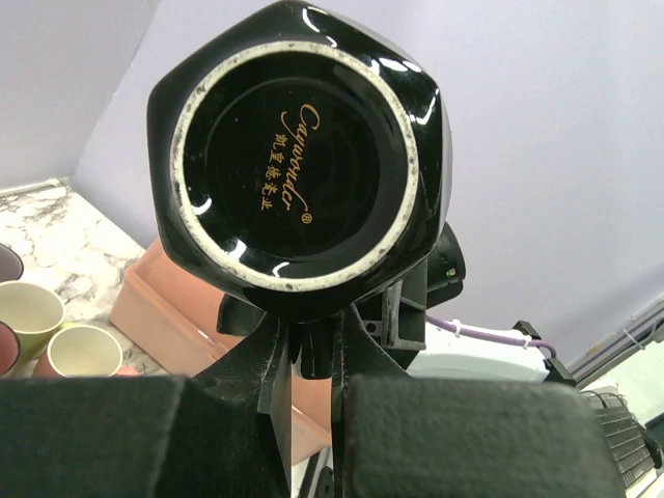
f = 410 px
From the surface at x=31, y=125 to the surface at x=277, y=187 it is 0.78 meters.
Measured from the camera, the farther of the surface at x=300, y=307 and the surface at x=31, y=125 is the surface at x=31, y=125.
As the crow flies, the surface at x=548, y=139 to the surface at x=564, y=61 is 0.12 meters.
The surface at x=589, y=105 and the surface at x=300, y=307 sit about 0.73 meters from each other.
